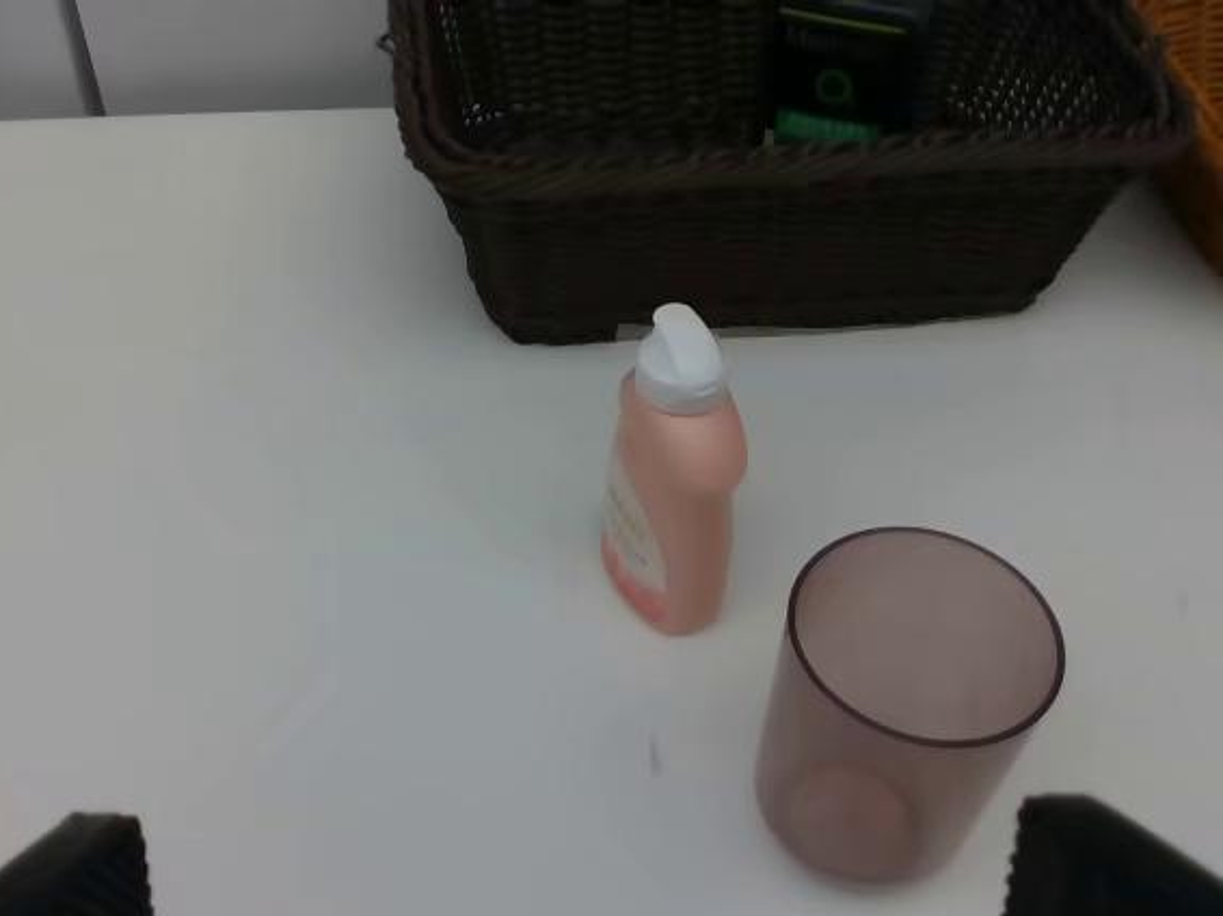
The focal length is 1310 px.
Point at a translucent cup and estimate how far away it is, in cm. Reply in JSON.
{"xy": [904, 701], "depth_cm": 40.5}
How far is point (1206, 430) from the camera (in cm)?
53.0
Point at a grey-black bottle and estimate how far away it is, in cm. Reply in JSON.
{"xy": [845, 74], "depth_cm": 52.7}
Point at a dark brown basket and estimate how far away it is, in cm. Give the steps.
Location: (770, 217)
Opposite edges: (422, 172), (1137, 172)
Span in pixels = 1137 − 422 = 715 px
Physical span ≈ 26.1 cm
Depth = focal length × physical span ÷ span in pixels = 1310 × 26.1 ÷ 715 = 47.8 cm
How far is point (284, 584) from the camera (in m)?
0.477
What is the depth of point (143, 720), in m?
0.440
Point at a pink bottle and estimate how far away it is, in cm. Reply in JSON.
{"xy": [673, 508], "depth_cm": 41.9}
